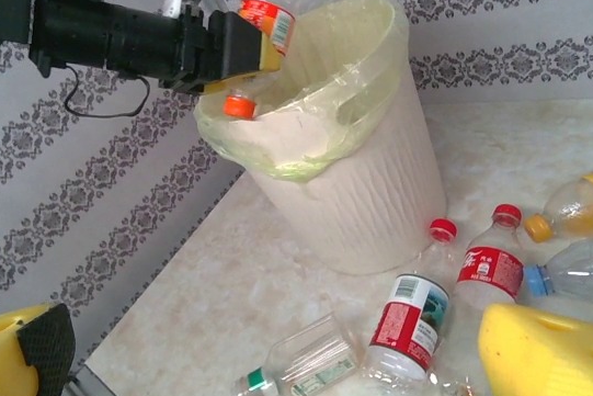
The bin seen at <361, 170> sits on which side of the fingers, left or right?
right
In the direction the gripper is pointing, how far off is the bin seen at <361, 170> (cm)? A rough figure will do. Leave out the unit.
36
